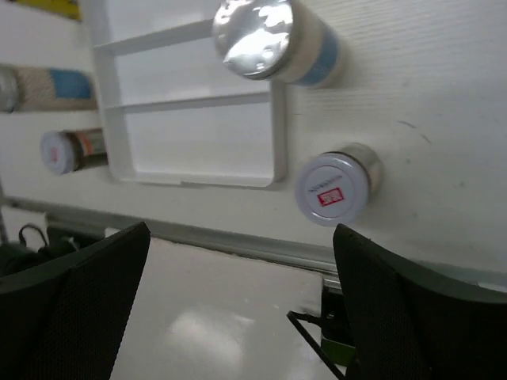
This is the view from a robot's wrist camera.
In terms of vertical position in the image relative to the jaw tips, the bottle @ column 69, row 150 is further up.
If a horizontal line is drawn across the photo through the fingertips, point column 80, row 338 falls below it.
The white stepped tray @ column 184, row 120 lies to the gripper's left.
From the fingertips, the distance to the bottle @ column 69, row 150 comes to 0.379 m.
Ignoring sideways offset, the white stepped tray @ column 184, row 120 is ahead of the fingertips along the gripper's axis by 0.262 m.
